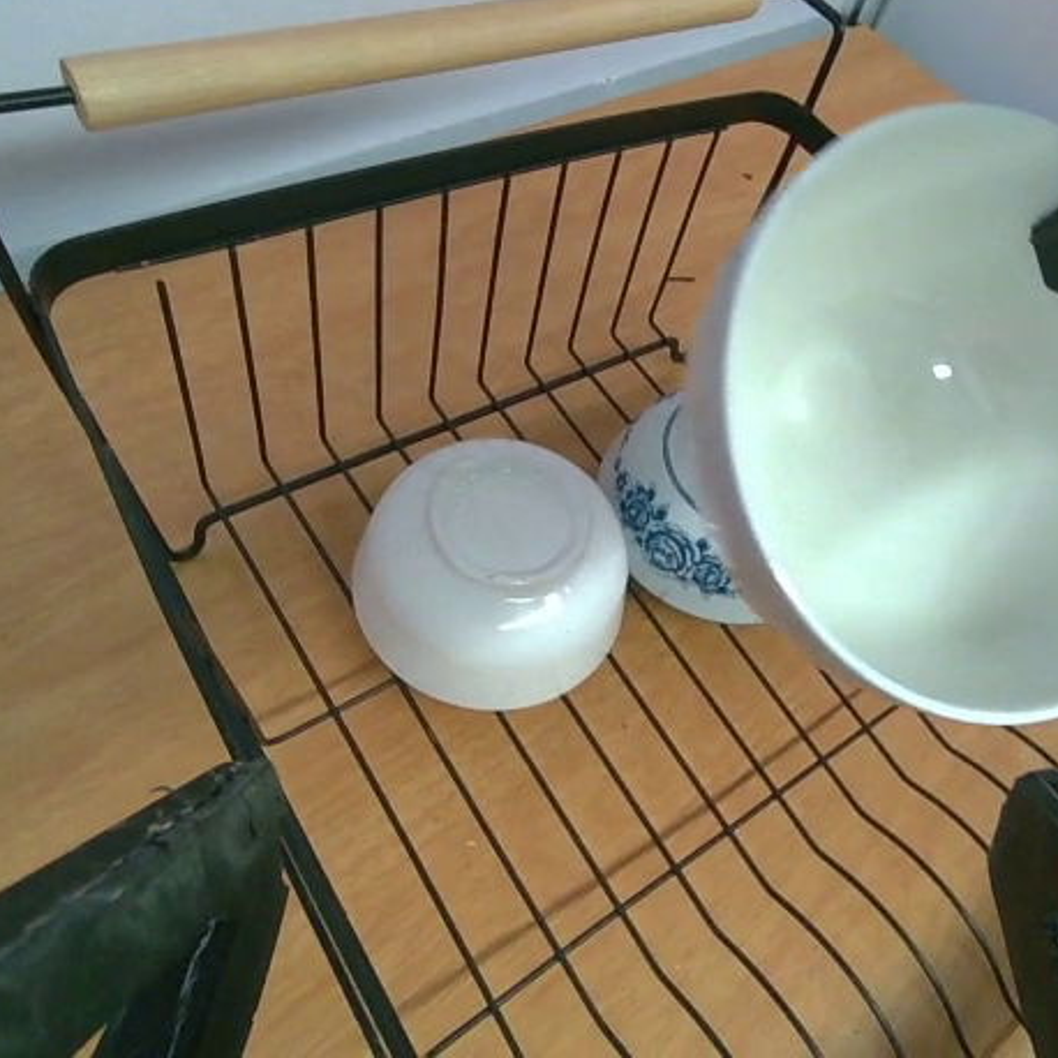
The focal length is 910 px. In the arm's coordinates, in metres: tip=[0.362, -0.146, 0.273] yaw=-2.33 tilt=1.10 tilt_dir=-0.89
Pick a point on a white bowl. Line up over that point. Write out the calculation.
White bowl: pixel (488, 571)
Spot straight below the gripper: (453, 1044)
Offset right in the picture ≈ -0.011 m (measured parallel to the ground, though from here the point appears right of the landing spot)
Offset up in the picture ≈ 0.139 m
Picture right, in the arm's axes = (cos(yaw), sin(yaw)) = (cos(-2.33), sin(-2.33)) = (-0.688, -0.725)
Picture up, in the arm's axes = (-sin(yaw), cos(yaw)) = (0.725, -0.688)
Move = offset right * picture right + offset up * picture up = -0.011 * (-0.688, -0.725) + 0.139 * (0.725, -0.688) = (0.108, -0.088) m
Target = tip + move = (0.362, -0.146) + (0.108, -0.088) = (0.470, -0.234) m
Distance to move = sqrt(0.108^2 + (-0.088)^2) = 0.139 m
Lined up already (within 0.02 m)? 0.139 >= 0.02, so no
